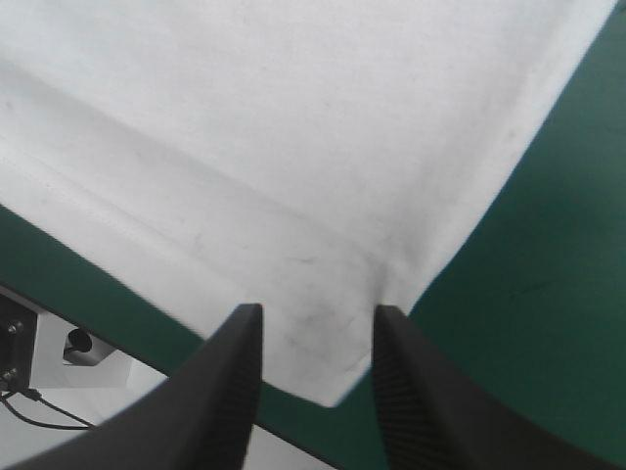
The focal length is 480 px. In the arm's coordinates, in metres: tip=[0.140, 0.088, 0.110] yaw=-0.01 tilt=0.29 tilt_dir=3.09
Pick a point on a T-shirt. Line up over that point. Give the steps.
T-shirt: pixel (294, 147)
Where the gripper would land: (346, 279)
Offset right in the picture ≈ -0.018 m
Offset up in the picture ≈ 0.040 m
Picture right, in the arm's axes = (cos(yaw), sin(yaw)) = (cos(-0.01), sin(-0.01)) = (1.000, -0.010)
Picture up, in the arm's axes = (-sin(yaw), cos(yaw)) = (0.010, 1.000)
Move = offset right × picture right + offset up × picture up = -0.018 × (1.000, -0.010) + 0.040 × (0.010, 1.000) = (-0.018, 0.040) m
Target = tip + move = (0.140, 0.088) + (-0.018, 0.040) = (0.122, 0.128) m
Length of the move = √((-0.018)² + 0.040²) = 0.044 m
Lined up before the move (within 0.02 m)? 0.044 ≥ 0.02, so no
